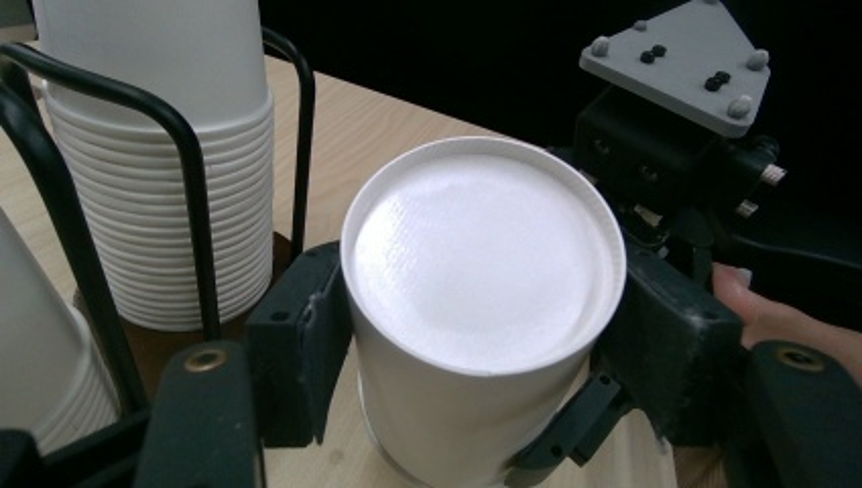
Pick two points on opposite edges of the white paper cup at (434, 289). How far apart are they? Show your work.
Physical size ≈ 4.9 cm
Edge pixels: (341, 238), (578, 369)
Apparent size = √((578 - 341)² + (369 - 238)²) = 271 px
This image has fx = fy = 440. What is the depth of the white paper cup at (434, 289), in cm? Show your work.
Depth = focal length · physical size / apparent size = 440 · 4.9 / 271 = 8.0 cm
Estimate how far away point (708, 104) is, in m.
0.134
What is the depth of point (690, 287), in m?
0.078
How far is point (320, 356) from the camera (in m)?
0.078
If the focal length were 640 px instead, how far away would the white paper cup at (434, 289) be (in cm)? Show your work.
Depth = focal length · physical size / apparent size = 640 · 4.9 / 271 = 11.6 cm
